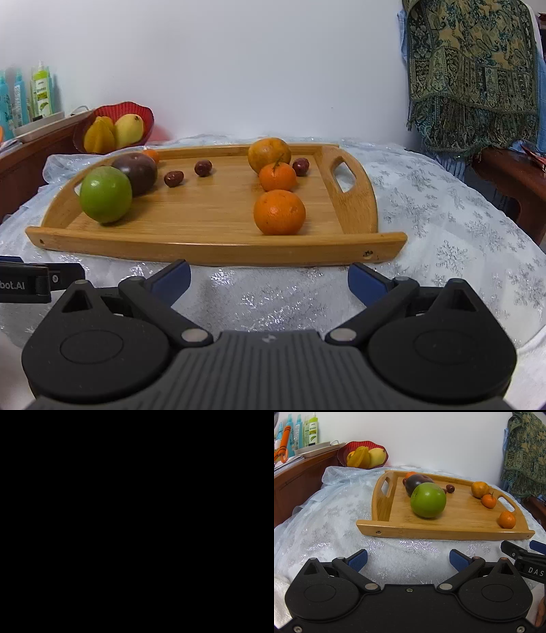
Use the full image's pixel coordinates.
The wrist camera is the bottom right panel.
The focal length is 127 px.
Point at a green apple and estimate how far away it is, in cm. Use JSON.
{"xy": [428, 499], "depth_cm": 18.8}
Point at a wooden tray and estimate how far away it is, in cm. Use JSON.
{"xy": [461, 532], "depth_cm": 17.6}
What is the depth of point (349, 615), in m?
0.037
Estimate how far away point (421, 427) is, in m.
0.515
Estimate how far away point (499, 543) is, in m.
0.189
